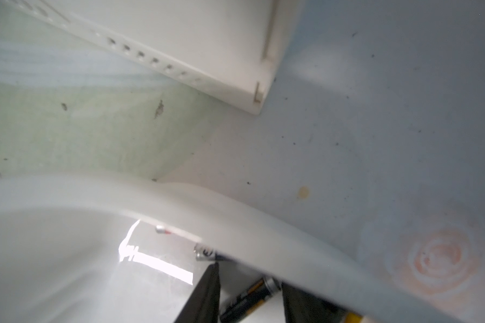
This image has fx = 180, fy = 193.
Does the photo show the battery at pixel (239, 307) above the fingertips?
No.
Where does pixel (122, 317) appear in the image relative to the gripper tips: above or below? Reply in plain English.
Pixel (122, 317) appears below the gripper tips in the image.
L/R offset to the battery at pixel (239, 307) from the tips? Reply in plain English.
Roughly 0.4 cm to the left for the battery at pixel (239, 307).
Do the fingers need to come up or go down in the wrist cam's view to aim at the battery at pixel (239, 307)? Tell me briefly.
Down, in its own frame.
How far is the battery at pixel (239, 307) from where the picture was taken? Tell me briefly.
9.6 cm from the camera.
